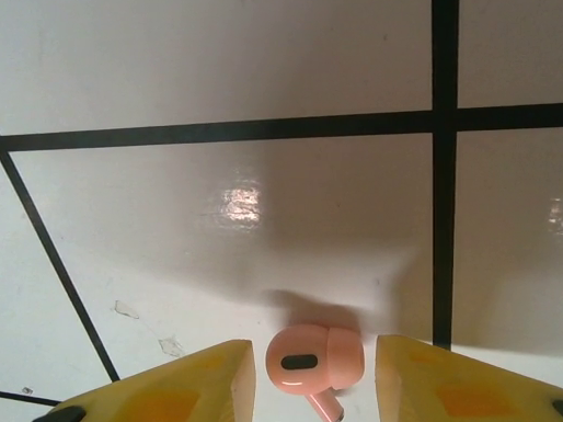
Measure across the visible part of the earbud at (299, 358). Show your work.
Real span ~ 2.1 cm
Edges: (270, 346), (354, 383)
Span in the image = sqrt((354 - 270)**2 + (383 - 346)**2) = 92 px
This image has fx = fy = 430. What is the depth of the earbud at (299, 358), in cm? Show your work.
Depth = focal length * real span / span in the image = 430 * 2.1 / 92 = 9.8 cm
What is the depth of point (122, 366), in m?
0.134
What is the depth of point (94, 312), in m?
0.124
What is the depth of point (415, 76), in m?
0.070
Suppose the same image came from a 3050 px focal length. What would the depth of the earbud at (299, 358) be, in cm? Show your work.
Depth = focal length * real span / span in the image = 3050 * 2.1 / 92 = 69.6 cm
